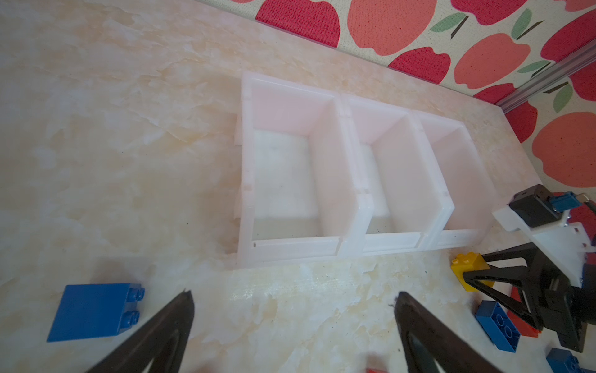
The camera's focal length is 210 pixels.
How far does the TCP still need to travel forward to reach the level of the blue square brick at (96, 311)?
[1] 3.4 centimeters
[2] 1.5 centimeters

1

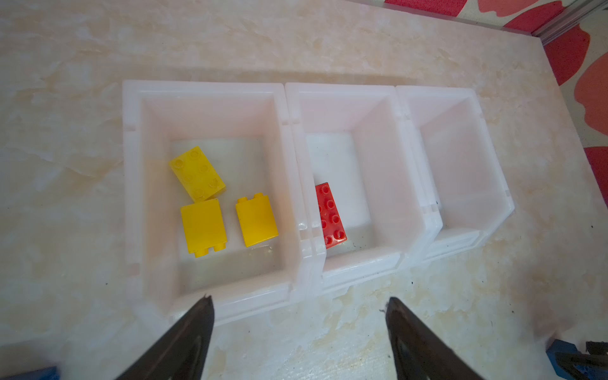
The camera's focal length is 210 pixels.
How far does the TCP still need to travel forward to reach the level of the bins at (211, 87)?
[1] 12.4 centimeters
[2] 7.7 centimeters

1

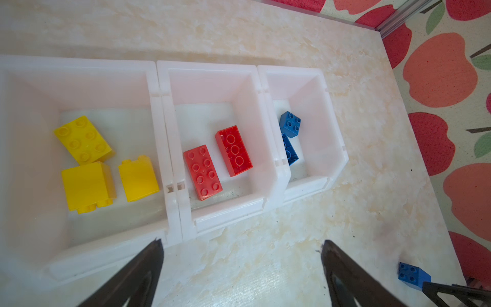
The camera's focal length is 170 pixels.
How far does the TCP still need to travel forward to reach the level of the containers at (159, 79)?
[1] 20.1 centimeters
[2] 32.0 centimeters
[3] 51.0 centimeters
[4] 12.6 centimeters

4

